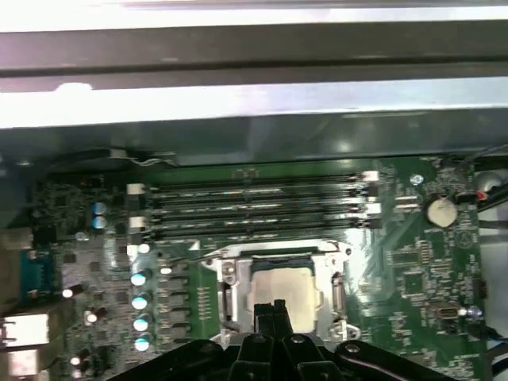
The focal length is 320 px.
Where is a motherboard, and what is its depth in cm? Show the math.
Pixel: (152, 259)
Edges: (20, 267), (480, 268)
Apparent size = sqrt((480 - 20)^2 + (268 - 267)^2) = 460 px
Physical size ≈ 30.6 cm
Distance = focal length * physical size / apparent size = 320 * 30.6 / 460 = 21.3 cm
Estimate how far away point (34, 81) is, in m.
0.061
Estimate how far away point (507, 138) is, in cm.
17.0
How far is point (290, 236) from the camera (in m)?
0.211
